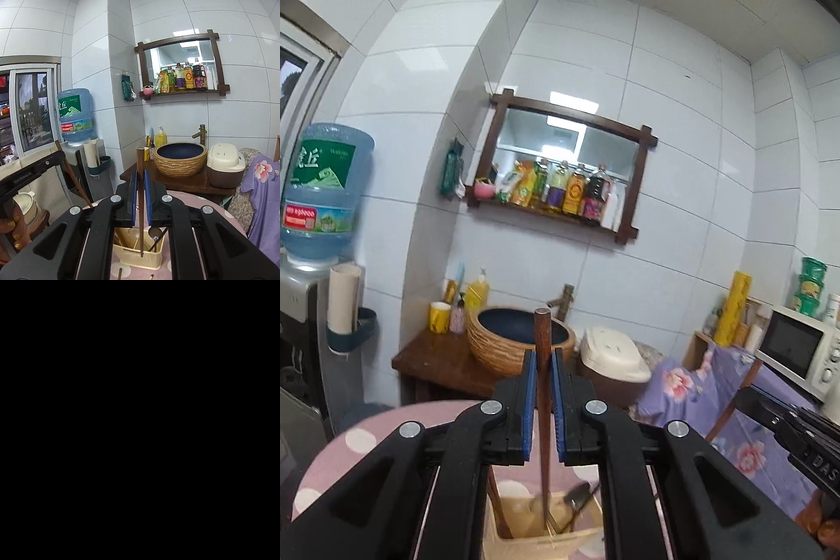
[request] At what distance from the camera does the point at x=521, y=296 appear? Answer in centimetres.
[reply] Approximately 115.5 centimeters
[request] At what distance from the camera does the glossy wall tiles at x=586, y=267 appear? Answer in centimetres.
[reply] Approximately 116.0 centimeters
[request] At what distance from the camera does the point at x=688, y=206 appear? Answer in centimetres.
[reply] Approximately 115.3 centimeters
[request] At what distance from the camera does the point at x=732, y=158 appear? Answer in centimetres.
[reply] Approximately 112.8 centimeters
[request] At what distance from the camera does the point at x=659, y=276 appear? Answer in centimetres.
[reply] Approximately 119.6 centimeters
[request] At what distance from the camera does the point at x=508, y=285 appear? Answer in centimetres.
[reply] Approximately 114.0 centimeters
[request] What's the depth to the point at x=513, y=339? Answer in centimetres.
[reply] Approximately 100.9 centimeters
